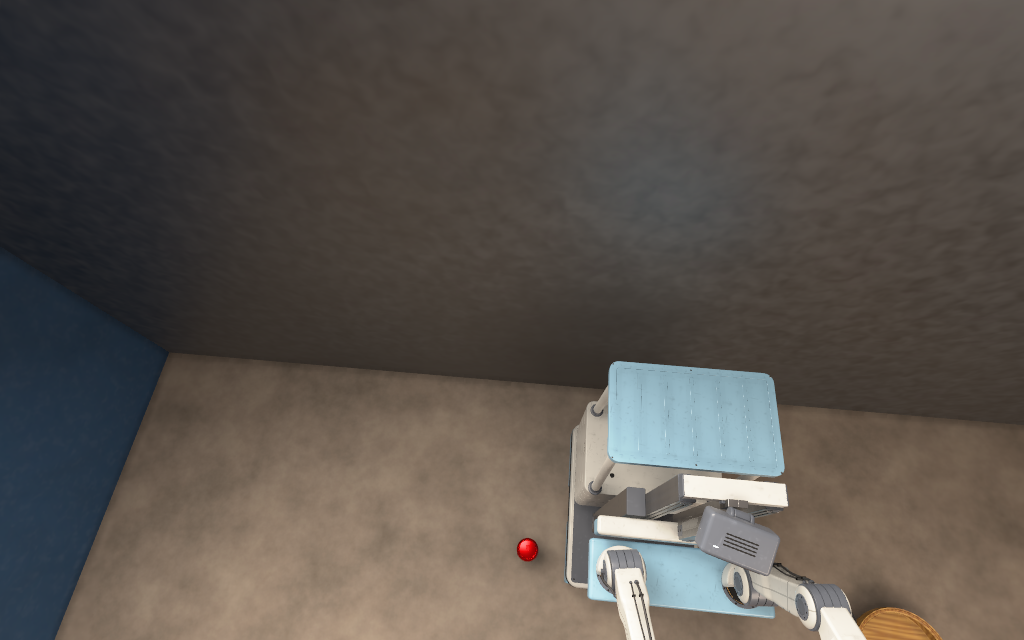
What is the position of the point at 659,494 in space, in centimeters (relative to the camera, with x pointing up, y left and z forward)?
(-47.0, -39.7, 142.3)

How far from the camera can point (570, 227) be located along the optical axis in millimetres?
1529

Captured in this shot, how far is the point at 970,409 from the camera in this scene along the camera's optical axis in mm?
2562

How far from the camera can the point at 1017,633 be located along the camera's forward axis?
2303mm

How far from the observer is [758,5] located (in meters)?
0.904

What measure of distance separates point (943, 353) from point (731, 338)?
2.625 feet

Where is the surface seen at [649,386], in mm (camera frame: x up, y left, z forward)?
(-203, -420, 1615)

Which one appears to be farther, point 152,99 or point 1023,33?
point 152,99

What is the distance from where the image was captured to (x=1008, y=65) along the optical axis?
960mm

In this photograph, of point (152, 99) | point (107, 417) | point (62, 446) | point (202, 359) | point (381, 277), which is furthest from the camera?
point (202, 359)

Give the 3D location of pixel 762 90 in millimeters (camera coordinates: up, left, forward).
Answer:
(459, -501, 1055)

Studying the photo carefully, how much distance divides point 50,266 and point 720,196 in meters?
2.465

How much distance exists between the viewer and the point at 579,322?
2093mm

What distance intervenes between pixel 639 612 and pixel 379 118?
1.366 m

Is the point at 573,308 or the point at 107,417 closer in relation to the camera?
the point at 573,308

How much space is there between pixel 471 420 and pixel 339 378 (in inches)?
29.74

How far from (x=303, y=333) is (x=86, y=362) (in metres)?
0.958

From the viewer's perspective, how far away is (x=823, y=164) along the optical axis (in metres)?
1.218

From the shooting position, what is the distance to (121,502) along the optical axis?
2581mm

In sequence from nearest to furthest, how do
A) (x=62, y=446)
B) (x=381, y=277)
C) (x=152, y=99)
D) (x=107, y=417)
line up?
(x=152, y=99)
(x=381, y=277)
(x=62, y=446)
(x=107, y=417)

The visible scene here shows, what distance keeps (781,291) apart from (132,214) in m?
2.113

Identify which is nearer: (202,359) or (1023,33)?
(1023,33)

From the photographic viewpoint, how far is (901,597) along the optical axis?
93.20 inches
